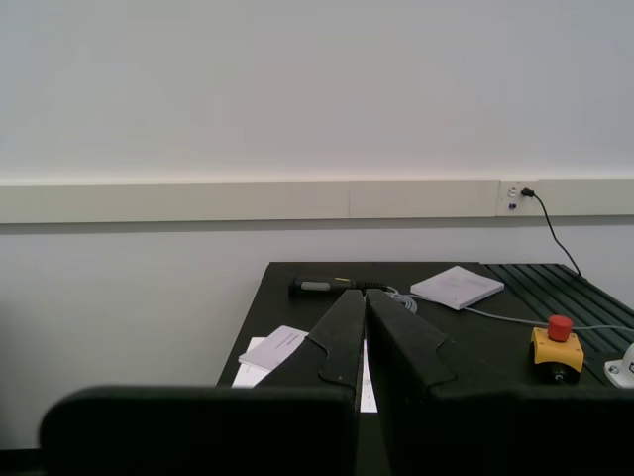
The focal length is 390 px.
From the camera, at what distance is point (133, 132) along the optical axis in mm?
1146

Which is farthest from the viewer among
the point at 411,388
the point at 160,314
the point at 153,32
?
the point at 160,314

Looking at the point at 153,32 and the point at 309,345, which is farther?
the point at 153,32

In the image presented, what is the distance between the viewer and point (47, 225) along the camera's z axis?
121.3 centimetres

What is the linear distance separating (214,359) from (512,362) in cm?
100.4

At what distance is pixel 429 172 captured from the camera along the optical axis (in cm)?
122.8

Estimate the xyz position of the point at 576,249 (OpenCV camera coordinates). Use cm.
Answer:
(87.3, 3.7, 134.4)

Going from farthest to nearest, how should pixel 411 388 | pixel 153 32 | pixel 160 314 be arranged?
pixel 160 314 > pixel 153 32 > pixel 411 388

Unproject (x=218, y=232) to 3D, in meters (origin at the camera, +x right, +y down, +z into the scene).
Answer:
(-0.351, -0.020, 1.250)

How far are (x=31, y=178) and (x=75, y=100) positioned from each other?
28.9cm

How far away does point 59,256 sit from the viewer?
1.245m

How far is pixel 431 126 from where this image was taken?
1.179 meters

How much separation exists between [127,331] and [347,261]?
0.801 m

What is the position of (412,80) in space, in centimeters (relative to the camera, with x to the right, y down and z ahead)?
(25.1, -46.4, 113.1)

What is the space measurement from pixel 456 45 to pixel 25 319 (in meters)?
1.652

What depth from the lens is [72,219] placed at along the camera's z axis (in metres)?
1.191

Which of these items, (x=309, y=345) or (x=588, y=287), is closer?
(x=309, y=345)

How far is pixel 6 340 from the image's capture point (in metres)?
1.340

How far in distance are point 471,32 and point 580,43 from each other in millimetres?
330

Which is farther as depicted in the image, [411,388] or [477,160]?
[477,160]

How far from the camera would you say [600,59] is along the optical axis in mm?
1136

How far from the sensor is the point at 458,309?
958 millimetres

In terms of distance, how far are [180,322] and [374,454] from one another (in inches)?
38.38
